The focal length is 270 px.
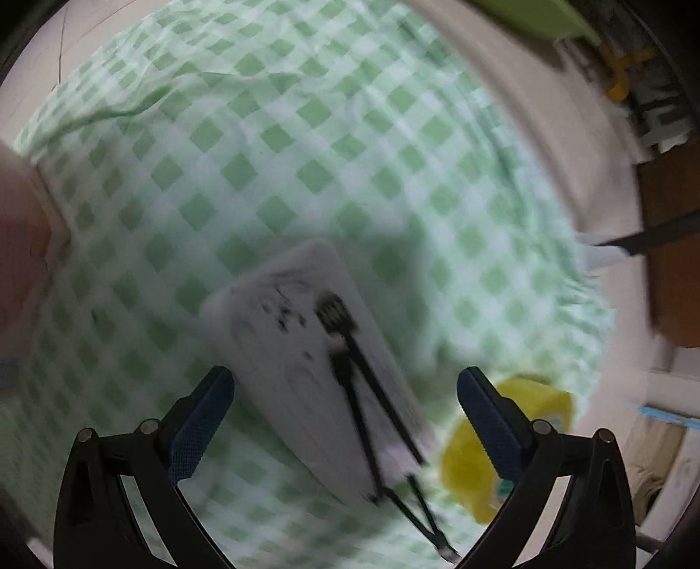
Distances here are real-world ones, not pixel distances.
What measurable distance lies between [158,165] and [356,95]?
0.428 feet

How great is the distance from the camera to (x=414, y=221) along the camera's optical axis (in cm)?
15.2

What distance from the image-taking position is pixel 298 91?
13.2 centimetres

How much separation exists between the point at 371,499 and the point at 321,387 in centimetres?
10.0

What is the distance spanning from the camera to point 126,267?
0.381 feet

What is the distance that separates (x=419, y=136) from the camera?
150 mm

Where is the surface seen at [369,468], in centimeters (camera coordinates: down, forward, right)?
(10.9, 14.8, 1.8)

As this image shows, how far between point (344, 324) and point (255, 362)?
50 millimetres

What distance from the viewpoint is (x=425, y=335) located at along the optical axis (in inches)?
6.14

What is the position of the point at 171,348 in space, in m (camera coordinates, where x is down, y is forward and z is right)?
(0.028, 0.124, -0.092)

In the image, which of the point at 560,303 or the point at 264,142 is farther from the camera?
the point at 560,303

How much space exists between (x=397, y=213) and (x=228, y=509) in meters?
0.221

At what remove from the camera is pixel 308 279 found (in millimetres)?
136

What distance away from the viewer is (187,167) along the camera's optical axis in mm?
121

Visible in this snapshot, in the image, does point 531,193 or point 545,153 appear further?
point 545,153

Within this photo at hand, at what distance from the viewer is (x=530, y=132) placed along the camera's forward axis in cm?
19.6

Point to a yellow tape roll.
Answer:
(473,455)

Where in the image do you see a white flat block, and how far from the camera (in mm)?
(306,363), 137 mm

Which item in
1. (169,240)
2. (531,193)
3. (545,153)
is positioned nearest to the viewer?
(169,240)
